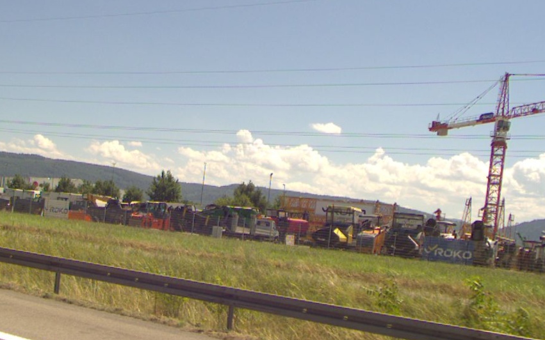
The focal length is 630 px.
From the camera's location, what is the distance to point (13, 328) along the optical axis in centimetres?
783

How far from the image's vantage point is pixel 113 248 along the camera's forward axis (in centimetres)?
1716

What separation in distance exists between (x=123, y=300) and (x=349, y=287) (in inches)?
202

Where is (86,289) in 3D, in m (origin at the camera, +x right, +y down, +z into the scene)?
(-4.62, 2.84, 15.09)

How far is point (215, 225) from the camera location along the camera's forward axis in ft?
180

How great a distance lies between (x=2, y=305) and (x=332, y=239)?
4653cm

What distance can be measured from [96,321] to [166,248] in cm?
1079

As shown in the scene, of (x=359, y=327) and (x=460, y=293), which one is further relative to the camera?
(x=460, y=293)

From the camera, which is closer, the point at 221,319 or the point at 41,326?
the point at 41,326

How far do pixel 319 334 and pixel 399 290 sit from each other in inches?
105

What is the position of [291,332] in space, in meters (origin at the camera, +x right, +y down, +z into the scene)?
(0.36, 3.10, 12.39)

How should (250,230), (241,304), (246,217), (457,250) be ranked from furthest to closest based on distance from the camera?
(246,217)
(250,230)
(457,250)
(241,304)

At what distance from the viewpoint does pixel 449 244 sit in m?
46.6

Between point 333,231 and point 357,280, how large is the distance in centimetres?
3835

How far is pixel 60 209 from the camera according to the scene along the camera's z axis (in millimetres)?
62103

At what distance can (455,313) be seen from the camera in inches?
506

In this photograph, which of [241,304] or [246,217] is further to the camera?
[246,217]

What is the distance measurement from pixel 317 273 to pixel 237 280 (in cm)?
288

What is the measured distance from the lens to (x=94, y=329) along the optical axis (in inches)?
349

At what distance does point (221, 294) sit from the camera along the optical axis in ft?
34.8

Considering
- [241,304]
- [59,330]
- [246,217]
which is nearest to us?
[59,330]

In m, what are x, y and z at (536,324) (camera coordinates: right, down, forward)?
(4.84, 2.78, 12.21)

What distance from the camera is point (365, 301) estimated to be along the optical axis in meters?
13.5
